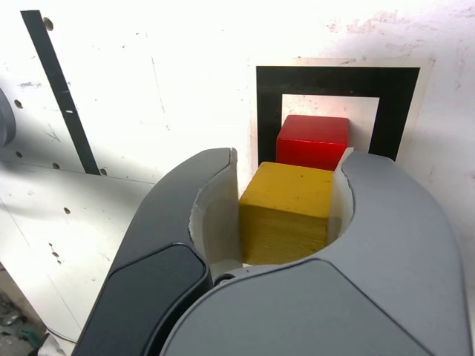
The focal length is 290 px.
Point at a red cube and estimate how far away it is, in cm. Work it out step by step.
Location: (310, 141)
Opposite edges: (278, 138), (346, 145)
Span in the image = √((346 - 278)² + (145 - 138)²) = 68 px
True span ≈ 3.9 cm
Distance = focal length · true span / span in the image = 290 · 3.9 / 68 = 16.6 cm
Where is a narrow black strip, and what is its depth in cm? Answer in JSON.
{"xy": [32, 18], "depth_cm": 22.7}
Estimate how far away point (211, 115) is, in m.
0.223
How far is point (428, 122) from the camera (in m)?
0.178
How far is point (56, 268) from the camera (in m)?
0.449
